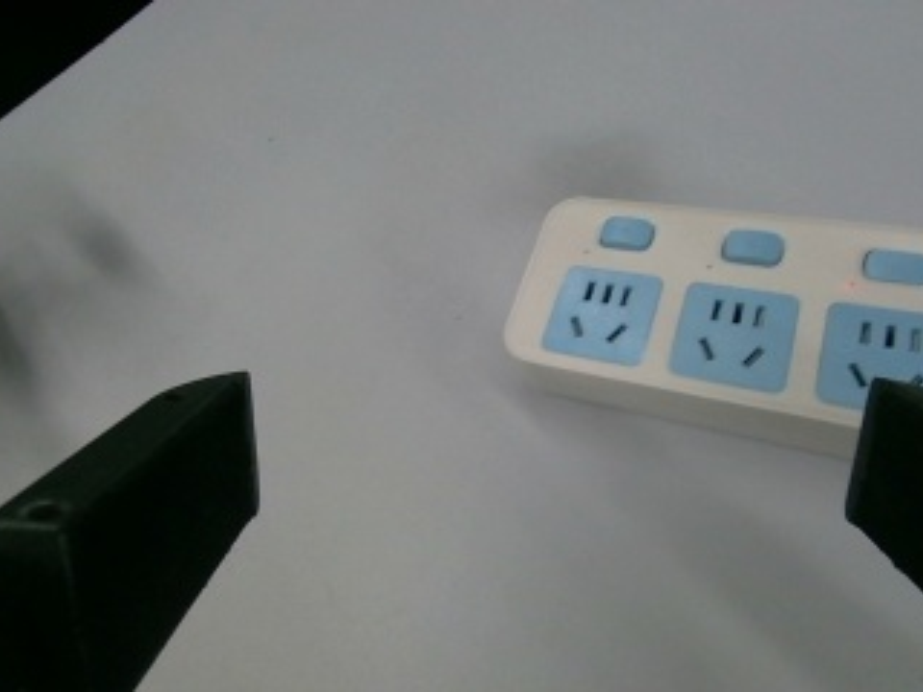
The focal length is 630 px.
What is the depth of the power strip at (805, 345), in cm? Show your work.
Actual span ~ 7.3 cm
Edges: (796, 446), (818, 219)
Span in the image = sqrt((818 - 796)**2 + (446 - 219)**2) = 228 px
Depth = focal length * actual span / span in the image = 630 * 7.3 / 228 = 20.2 cm
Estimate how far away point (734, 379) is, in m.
0.186
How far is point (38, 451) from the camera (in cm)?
29.5
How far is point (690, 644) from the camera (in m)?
0.182
